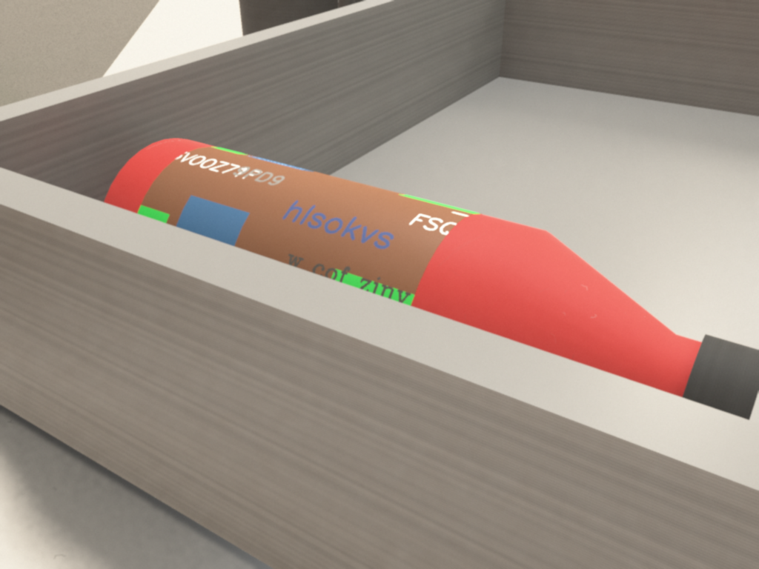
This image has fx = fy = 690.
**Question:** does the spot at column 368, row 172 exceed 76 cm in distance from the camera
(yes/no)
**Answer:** No.

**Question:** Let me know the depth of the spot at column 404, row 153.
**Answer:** The depth is 36.5 cm.

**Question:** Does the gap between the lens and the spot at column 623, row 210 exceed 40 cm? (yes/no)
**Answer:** No.

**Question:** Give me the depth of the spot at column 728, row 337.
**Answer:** About 22.6 cm from the camera.

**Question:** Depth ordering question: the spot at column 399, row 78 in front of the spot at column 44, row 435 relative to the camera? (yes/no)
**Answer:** No.

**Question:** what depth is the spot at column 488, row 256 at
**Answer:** Roughly 16.0 cm.

